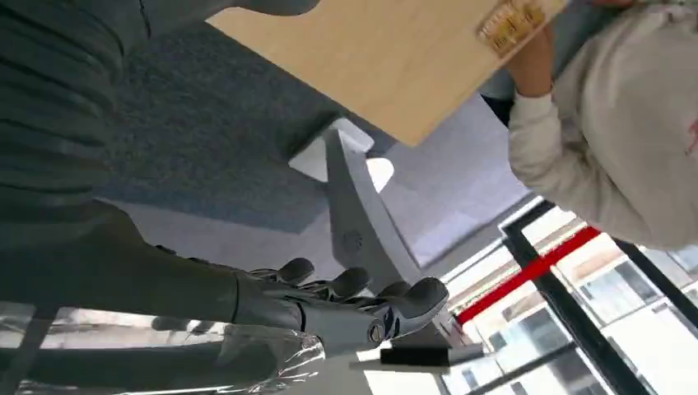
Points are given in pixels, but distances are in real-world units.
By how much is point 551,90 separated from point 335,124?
3.102ft

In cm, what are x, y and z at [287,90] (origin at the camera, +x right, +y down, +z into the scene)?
(-23.5, -41.7, 134.9)

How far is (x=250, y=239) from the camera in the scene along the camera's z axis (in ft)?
6.58

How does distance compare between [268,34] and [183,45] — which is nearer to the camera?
[268,34]

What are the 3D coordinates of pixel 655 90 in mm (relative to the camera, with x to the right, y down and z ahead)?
(588, -210, 677)

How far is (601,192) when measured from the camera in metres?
0.76

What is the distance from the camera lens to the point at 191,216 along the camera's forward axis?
5.503ft

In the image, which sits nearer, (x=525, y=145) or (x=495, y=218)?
(x=525, y=145)

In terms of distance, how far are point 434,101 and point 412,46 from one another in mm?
119

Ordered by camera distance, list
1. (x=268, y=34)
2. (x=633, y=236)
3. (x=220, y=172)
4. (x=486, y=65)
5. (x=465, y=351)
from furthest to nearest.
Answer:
(x=220, y=172) → (x=465, y=351) → (x=633, y=236) → (x=486, y=65) → (x=268, y=34)

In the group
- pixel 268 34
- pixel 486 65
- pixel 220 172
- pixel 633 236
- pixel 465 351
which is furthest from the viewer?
pixel 220 172

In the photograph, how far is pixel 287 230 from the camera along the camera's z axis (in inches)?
81.19

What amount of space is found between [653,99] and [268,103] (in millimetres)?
1140

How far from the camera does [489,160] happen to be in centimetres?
242.0

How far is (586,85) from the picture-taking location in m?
0.71

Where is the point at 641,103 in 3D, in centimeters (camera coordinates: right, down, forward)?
(57.0, -18.9, 68.9)

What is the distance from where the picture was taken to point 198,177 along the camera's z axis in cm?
151.5

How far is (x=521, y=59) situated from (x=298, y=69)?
441 mm

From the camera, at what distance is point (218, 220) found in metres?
1.78

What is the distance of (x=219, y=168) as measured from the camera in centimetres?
152.2

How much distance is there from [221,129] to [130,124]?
1.001 feet

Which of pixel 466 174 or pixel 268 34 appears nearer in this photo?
pixel 268 34

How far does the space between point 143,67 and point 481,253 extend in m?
3.26
